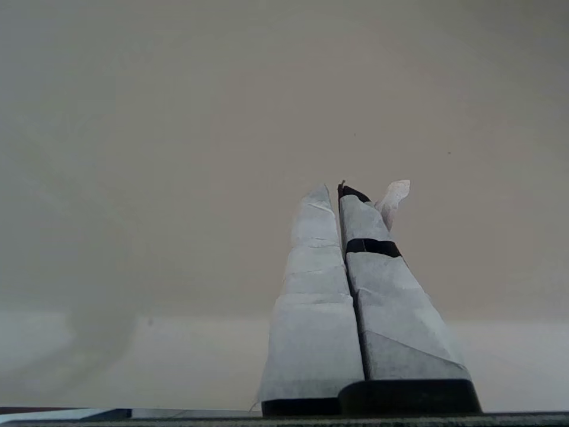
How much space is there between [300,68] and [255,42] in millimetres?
41

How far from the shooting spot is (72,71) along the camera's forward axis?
292 mm

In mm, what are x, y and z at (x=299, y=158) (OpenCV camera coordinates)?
(11, -37, 257)

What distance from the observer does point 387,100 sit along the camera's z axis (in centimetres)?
26.6

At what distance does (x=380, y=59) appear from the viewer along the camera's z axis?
0.889 feet

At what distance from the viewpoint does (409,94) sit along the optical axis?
0.265 meters

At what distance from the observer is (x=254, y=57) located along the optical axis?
28.5 cm

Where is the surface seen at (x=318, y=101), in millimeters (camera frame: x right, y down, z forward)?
(25, -80, 271)

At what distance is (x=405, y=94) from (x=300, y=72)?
77 millimetres

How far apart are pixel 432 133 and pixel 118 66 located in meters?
0.234

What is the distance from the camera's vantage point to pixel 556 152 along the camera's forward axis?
0.243m

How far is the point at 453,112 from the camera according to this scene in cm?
26.1

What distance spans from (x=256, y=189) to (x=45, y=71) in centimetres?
18.8

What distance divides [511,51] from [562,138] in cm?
7.4

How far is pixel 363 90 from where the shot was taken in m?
0.269

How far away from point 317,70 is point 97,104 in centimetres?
16.2

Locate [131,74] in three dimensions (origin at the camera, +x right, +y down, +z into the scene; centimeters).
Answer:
(-11.2, -10.3, 28.8)

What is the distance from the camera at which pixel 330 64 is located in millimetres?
276
